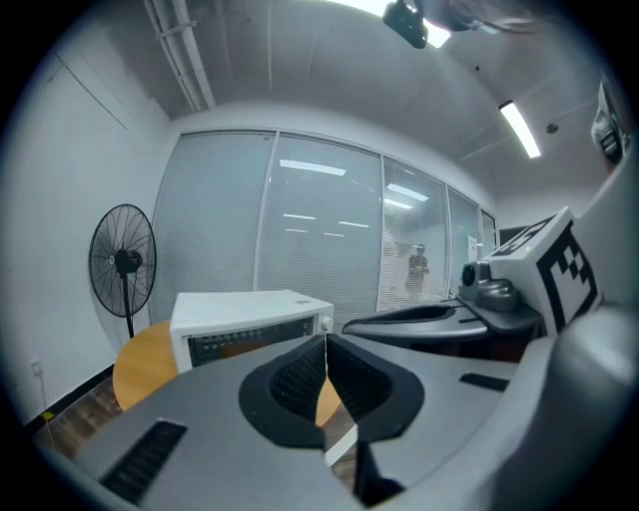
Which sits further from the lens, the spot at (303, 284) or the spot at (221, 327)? spot at (303, 284)
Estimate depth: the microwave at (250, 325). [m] 0.275
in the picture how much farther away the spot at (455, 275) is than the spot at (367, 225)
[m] 0.258
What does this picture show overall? A wide-angle view from a gripper in a white-walled room, with a white appliance on a round wooden table, a black fan, and a long glass partition with blinds.
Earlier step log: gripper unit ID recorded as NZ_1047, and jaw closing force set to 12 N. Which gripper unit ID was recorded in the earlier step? The recorded gripper unit ID was NZ_1047.
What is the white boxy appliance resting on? It is resting on a round wooden table.
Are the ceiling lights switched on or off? Switched on
